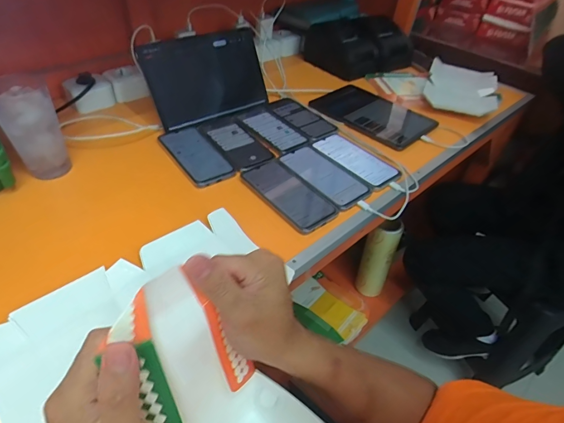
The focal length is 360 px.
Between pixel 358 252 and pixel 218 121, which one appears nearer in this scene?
pixel 218 121

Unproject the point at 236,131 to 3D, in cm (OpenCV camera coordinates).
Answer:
(-8.8, -15.7, 70.9)

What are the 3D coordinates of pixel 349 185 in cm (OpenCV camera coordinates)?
(11.4, -4.3, 60.8)

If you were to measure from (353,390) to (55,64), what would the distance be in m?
0.833

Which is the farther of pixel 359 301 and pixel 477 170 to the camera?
pixel 477 170

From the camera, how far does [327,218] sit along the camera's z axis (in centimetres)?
55.5

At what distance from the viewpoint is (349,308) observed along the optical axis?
3.327 feet

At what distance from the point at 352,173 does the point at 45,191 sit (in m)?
0.506

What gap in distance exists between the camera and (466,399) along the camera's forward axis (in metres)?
0.357

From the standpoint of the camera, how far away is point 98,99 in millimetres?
757

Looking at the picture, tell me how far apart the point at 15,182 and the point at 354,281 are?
3.175 feet

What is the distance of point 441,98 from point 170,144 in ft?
2.615

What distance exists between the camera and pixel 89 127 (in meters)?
0.705

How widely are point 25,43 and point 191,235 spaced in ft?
1.843

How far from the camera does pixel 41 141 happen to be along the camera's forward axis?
0.554m

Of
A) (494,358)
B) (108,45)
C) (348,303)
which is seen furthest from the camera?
(494,358)

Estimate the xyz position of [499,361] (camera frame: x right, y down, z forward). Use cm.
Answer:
(69.8, 48.2, 115.4)

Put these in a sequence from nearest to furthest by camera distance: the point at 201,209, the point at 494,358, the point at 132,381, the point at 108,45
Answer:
the point at 132,381 < the point at 201,209 < the point at 108,45 < the point at 494,358

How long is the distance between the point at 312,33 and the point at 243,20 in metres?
0.184

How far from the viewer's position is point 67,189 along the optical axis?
585mm

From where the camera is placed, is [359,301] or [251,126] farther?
[359,301]

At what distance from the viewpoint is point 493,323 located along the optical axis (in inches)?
42.39

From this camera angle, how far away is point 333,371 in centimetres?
32.2
